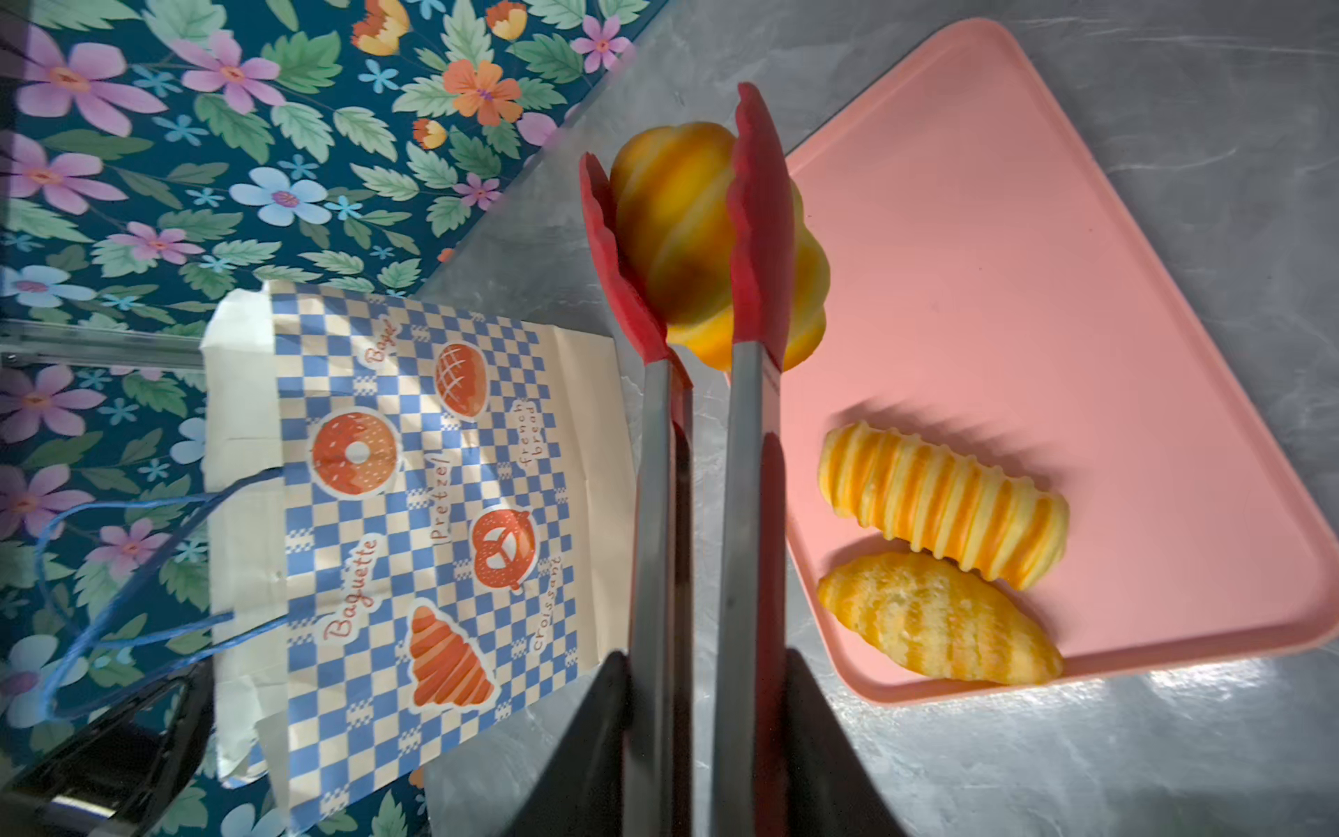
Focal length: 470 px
If this photo were printed on thin paper and viewed from the printed side, on which side would the pink tray at <1015, 338> be: right or left?
(A) left
(B) right
Answer: (B) right
Which direction, left or right, would you tug the pink tray at <1015, 338> to get it nearer the middle of the image?
(A) right
(B) left
Answer: (B) left
